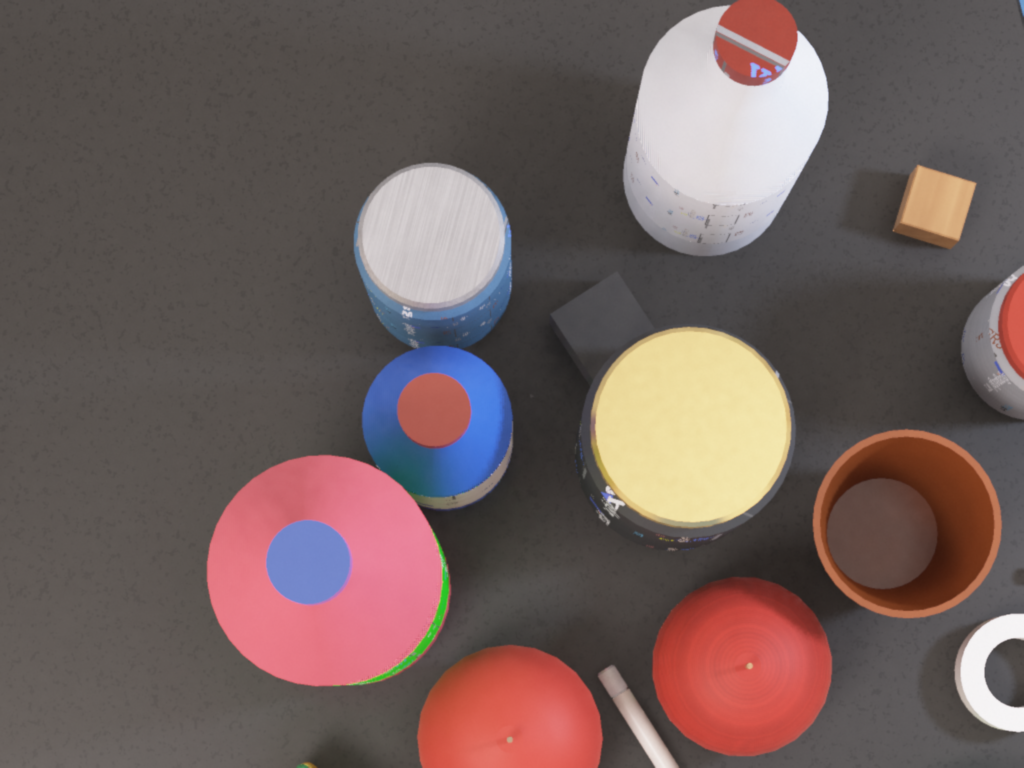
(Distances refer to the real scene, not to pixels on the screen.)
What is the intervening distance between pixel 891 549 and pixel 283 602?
1.248 ft

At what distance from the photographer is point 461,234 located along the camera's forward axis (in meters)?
1.233

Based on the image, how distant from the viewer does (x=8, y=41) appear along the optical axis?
1393 millimetres

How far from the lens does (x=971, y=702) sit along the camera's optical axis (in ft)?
4.408

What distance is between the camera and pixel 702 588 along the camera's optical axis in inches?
52.09

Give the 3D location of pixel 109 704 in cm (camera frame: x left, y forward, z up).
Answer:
(18.4, 136.3, -14.7)

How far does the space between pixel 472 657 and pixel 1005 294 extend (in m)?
0.282

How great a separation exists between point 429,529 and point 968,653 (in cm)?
32.3

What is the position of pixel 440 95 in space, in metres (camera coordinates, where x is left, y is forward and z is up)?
(0.033, 1.391, 0.135)

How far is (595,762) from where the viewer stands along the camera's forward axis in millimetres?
1310

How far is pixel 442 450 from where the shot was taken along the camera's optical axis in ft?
4.035

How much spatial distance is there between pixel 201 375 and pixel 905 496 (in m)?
0.329

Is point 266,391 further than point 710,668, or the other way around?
point 266,391

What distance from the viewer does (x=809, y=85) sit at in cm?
117.9

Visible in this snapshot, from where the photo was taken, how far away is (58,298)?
1.381 m

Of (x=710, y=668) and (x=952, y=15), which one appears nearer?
(x=710, y=668)
